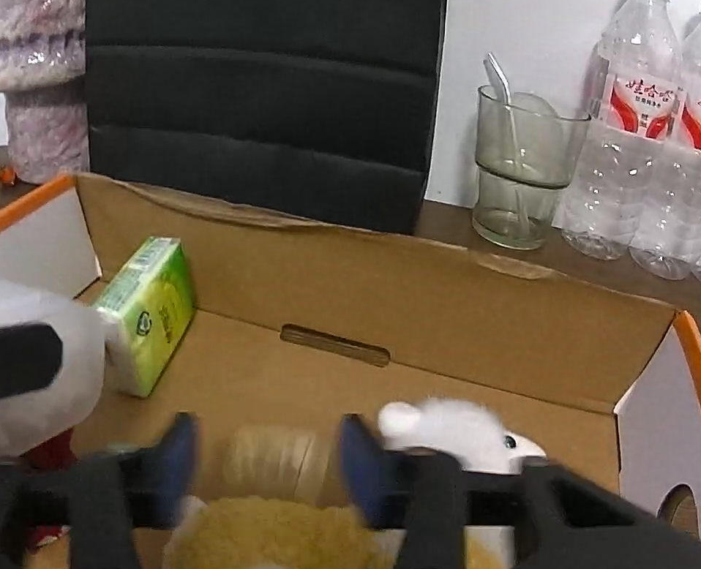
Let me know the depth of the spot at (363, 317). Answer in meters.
0.270 m

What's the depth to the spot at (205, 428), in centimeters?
23.1 cm

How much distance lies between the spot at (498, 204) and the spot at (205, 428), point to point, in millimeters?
271 mm

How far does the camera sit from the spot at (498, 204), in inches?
15.6 in

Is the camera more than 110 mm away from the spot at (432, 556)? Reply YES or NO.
NO

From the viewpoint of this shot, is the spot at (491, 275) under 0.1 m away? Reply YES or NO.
NO

